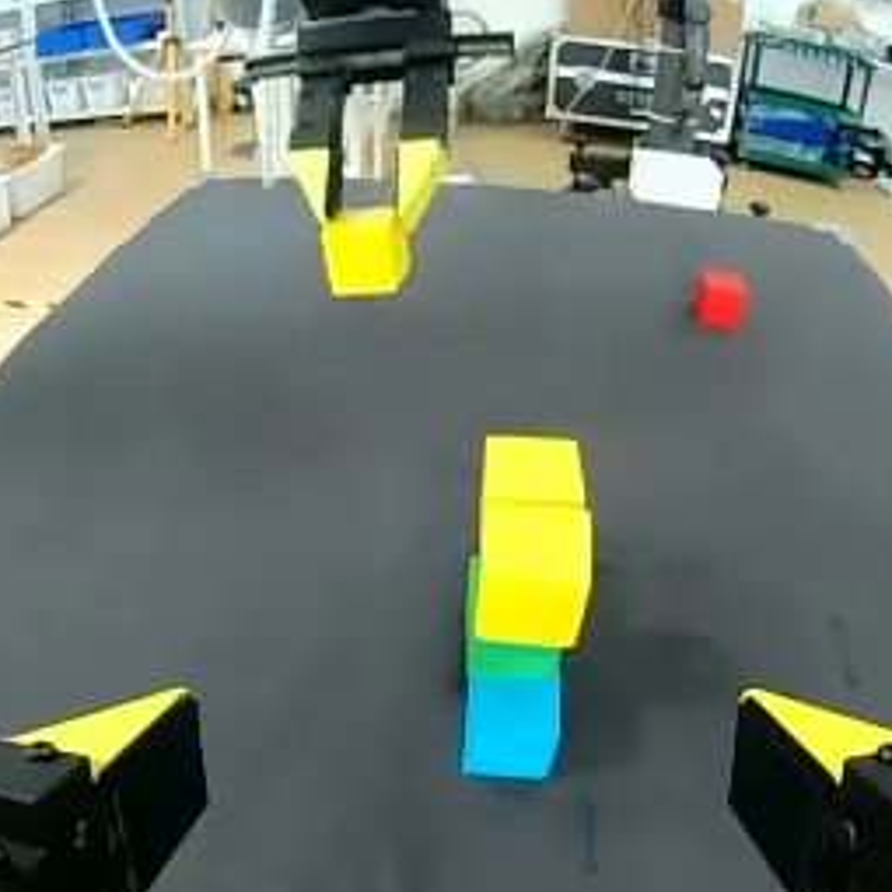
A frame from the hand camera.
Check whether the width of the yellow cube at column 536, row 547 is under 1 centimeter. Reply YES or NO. NO.
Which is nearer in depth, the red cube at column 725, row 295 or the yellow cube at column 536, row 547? The yellow cube.
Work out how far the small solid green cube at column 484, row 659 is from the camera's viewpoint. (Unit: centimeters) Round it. 23 centimeters.
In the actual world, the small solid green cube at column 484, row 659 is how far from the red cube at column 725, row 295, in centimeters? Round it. 35 centimeters.
